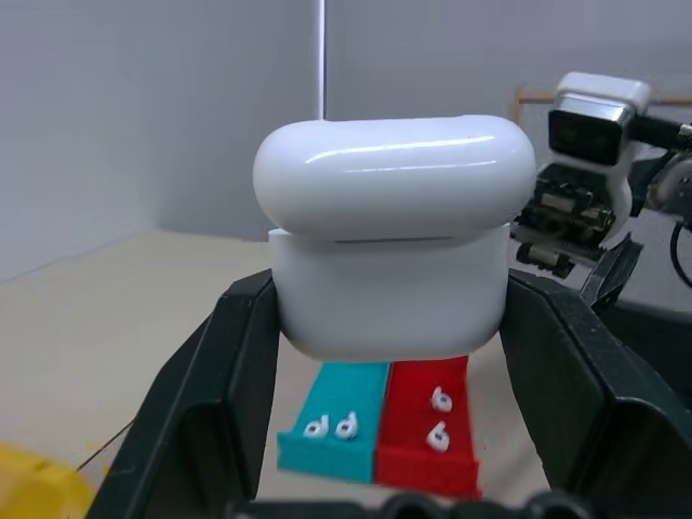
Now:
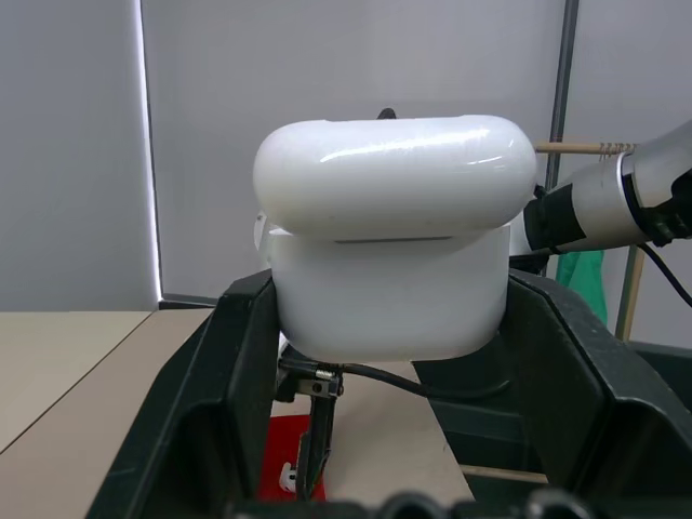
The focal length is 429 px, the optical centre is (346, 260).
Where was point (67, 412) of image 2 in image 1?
hidden
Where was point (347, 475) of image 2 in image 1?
[496, 425]
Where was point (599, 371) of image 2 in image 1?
on the gripper
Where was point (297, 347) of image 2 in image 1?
on the gripper
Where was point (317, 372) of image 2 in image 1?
hidden
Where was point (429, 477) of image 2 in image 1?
hidden
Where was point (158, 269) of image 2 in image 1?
hidden
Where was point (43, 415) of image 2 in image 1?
hidden
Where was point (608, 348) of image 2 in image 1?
on the gripper
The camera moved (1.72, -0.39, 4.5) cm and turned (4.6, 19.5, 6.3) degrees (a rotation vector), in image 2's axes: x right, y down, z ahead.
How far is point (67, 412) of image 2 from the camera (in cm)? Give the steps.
Same point in image 1: hidden, so can't triangulate
Estimated depth: about 40.0 cm
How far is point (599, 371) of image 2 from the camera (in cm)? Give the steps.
Same point in image 1: it moves with the camera, so can't triangulate
Estimated depth: about 6.1 cm
